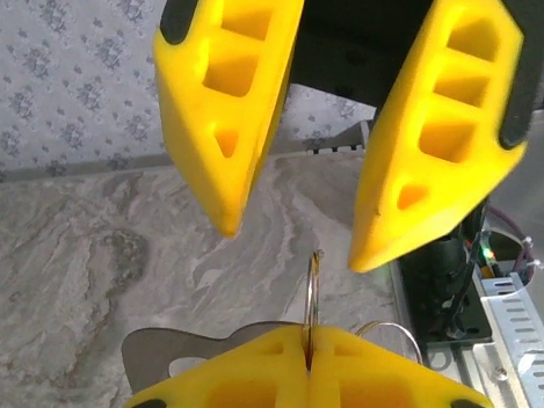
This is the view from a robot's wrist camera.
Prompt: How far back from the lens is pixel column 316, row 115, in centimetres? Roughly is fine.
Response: 74 centimetres.

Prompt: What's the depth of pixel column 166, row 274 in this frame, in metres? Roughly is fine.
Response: 0.54 metres.

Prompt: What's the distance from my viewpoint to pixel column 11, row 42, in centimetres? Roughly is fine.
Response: 69 centimetres.

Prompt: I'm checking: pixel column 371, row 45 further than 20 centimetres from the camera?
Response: No.

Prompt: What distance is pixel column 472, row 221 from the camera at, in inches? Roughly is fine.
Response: 15 inches.

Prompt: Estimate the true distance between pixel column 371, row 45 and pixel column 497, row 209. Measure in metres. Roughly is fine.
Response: 0.47 metres.

